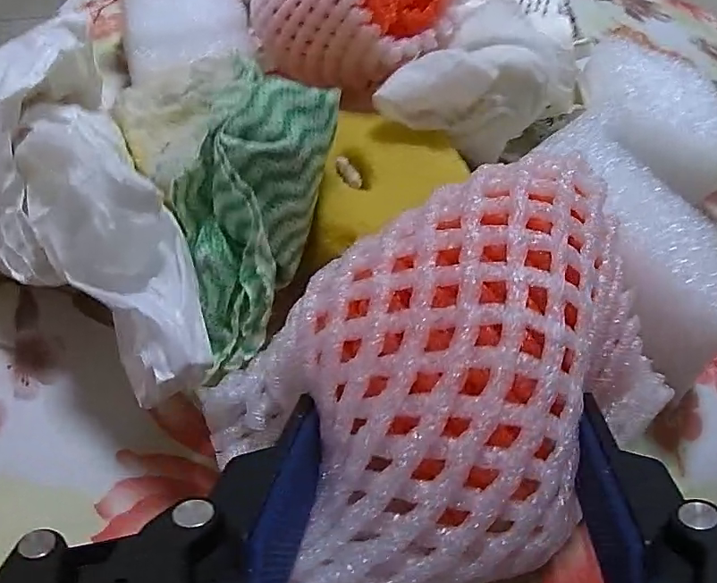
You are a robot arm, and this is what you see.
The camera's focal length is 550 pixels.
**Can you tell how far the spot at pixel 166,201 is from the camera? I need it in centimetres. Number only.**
13.3

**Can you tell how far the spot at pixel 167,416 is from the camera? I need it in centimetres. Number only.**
14.7

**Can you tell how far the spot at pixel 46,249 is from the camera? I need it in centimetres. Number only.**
11.5

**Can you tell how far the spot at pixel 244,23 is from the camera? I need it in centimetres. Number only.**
21.5

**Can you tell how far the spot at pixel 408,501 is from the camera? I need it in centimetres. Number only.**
10.0

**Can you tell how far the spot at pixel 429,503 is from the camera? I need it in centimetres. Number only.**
9.8

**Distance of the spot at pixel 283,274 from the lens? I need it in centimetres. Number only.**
14.6

